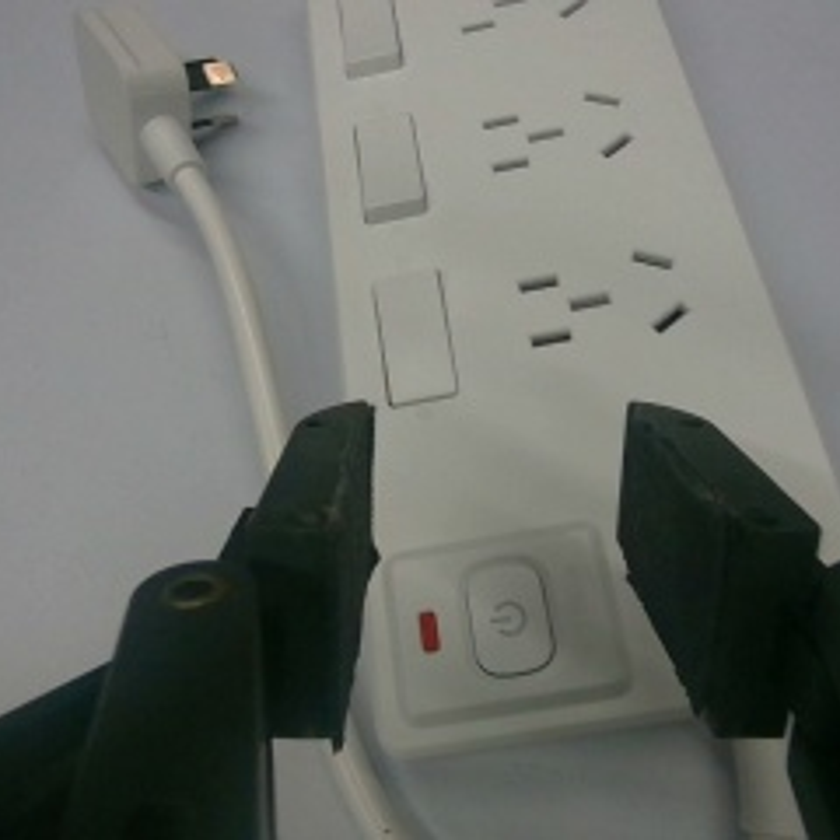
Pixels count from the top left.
Query: To centre the power strip in the photo, should the power strip be slid left or right, as seen from the camera?
Result: left
Query: Which vertical line of a 3x3 composition grid lies farther from the power strip: left or right?
Result: left
